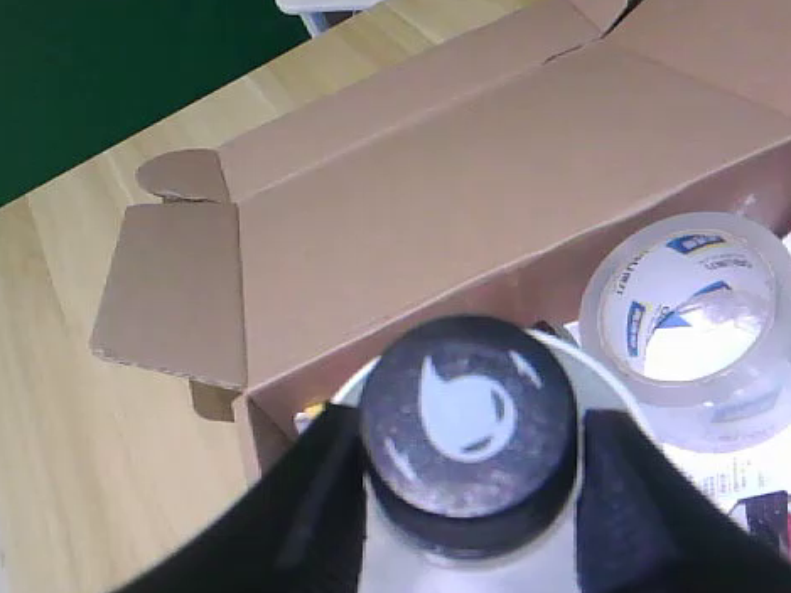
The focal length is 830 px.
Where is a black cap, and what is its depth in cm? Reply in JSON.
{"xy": [468, 403], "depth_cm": 10.8}
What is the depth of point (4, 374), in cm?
57.7
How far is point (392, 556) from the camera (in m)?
0.128
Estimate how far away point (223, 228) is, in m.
0.549
